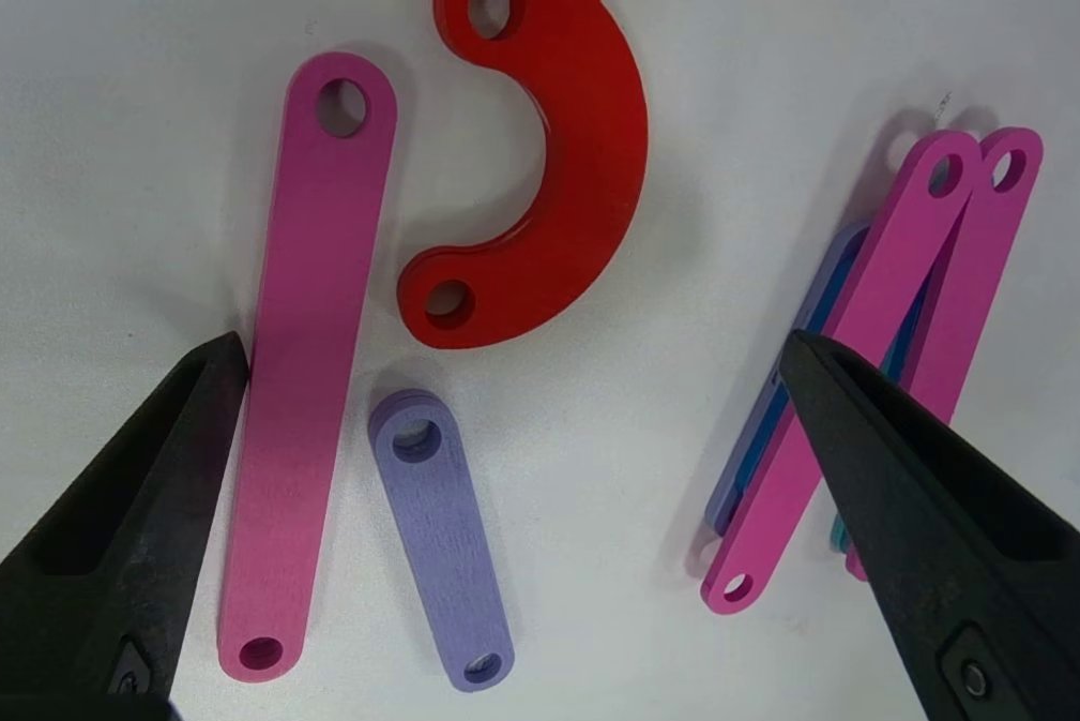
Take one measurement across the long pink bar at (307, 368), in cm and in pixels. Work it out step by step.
True size ≈ 1.7 cm
Edges: (251, 360), (349, 375)
Size in the image = √((349 − 251)² + (375 − 360)²) = 99 px
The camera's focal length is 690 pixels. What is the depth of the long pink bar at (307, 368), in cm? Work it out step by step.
Distance from the camera = focal length × true size ÷ size in the image = 690 × 1.7 ÷ 99 = 11.8 cm
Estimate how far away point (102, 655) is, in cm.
7.0
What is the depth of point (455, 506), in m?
0.151
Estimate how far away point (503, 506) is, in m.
0.163
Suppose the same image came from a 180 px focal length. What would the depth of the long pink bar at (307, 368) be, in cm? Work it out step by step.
Distance from the camera = focal length × true size ÷ size in the image = 180 × 1.7 ÷ 99 = 3.1 cm
